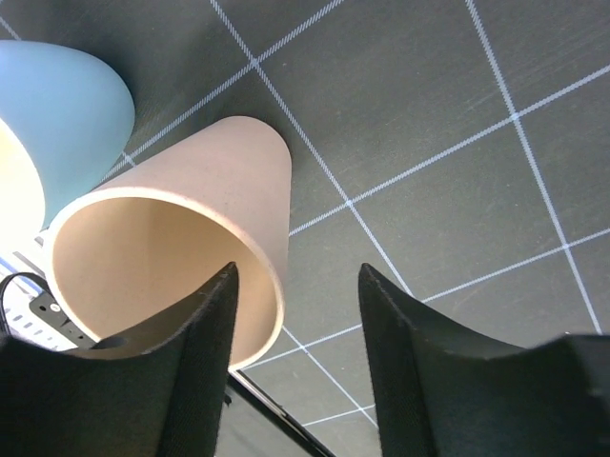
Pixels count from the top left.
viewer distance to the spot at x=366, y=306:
13.8 cm
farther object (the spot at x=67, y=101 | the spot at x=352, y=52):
the spot at x=352, y=52
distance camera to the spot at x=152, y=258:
18.1 cm
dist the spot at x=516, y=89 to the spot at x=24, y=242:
25.7 cm
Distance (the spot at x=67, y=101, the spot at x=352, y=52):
14.2 cm
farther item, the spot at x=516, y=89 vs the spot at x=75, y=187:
the spot at x=516, y=89
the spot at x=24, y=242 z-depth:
16.2 cm
